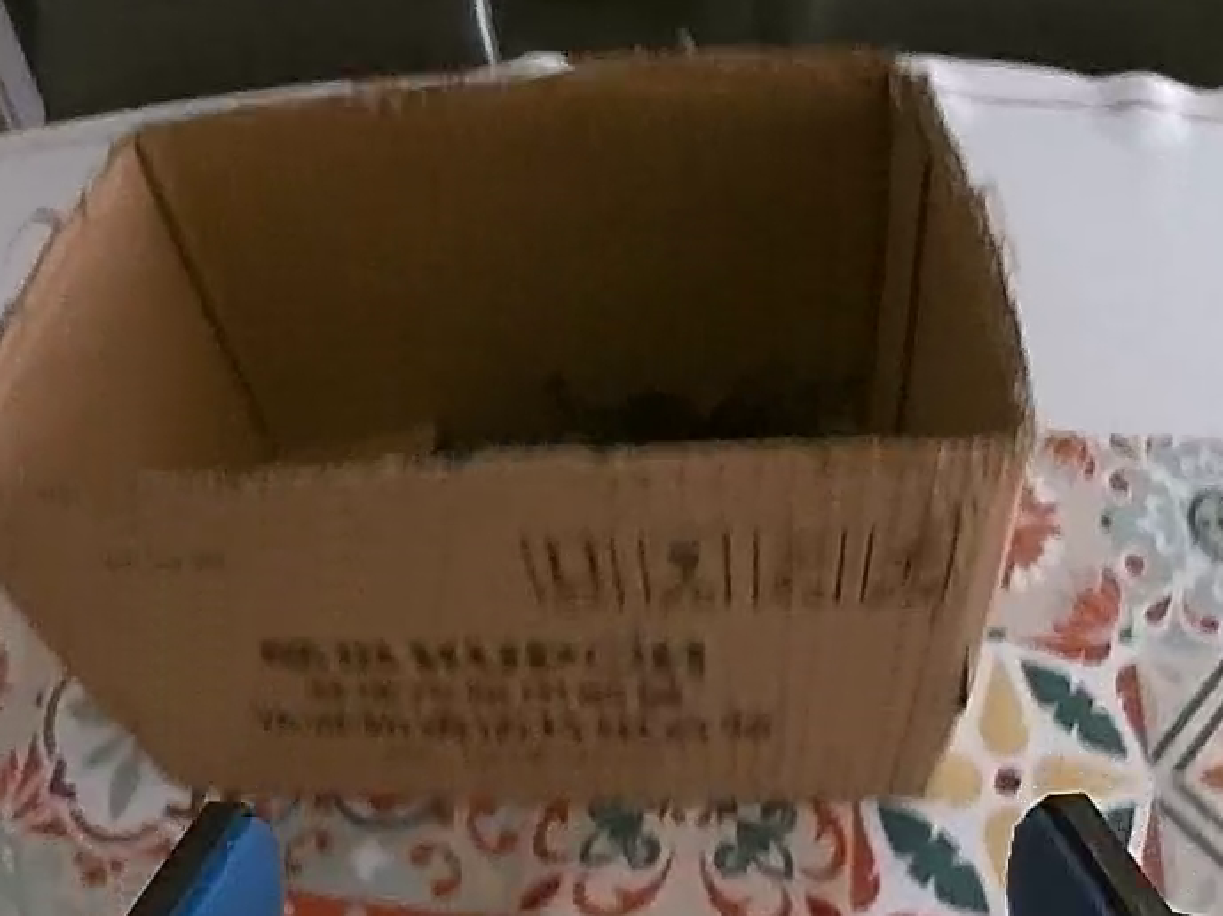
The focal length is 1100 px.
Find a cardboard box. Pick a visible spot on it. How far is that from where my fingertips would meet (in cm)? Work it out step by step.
Where the fingertips would meet: at (650, 821), depth ≈ 12.9 cm
Cardboard box: at (639, 558), depth ≈ 20.7 cm
Forward = object depth - fingertip depth = 20.7 - 12.9 = 7.8 cm
Right of the fingertips ≈ -0.1 cm
Down from the fingertips ≈ -2.9 cm
Straight-line distance = √(forward² + right² + down²) = √(7.8² + (-0.1)² + (-2.9)²) = 8.3 cm
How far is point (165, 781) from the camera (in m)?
0.322
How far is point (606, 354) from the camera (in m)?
0.357
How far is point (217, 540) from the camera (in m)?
0.208
